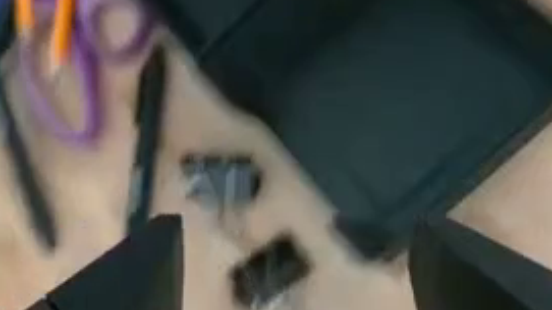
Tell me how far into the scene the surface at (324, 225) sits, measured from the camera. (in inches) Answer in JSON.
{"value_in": 11}
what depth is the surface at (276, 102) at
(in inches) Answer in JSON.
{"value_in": 12}
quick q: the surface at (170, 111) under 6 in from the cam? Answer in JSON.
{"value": false}
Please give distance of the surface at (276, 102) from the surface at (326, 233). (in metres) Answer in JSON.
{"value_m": 0.06}
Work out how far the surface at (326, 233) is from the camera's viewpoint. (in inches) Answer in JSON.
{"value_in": 11}
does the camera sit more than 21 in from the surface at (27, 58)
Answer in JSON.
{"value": false}
